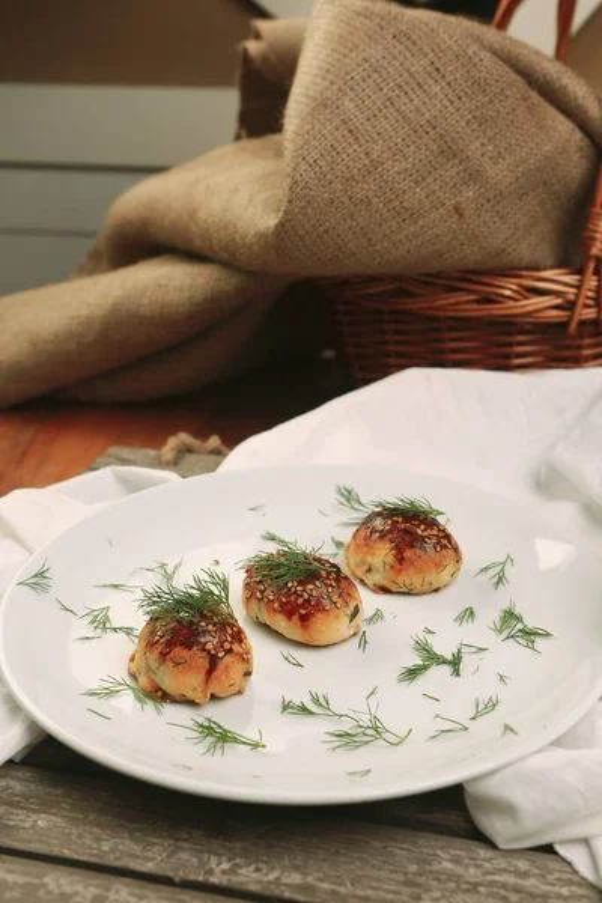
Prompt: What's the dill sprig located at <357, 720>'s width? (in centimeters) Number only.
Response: 3.5

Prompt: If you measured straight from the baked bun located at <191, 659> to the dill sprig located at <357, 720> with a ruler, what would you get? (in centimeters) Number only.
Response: 8.7

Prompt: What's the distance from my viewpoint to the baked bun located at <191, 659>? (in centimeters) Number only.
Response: 78.3

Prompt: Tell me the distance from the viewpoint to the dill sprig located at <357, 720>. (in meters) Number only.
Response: 0.789

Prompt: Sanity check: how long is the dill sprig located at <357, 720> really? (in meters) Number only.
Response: 0.063

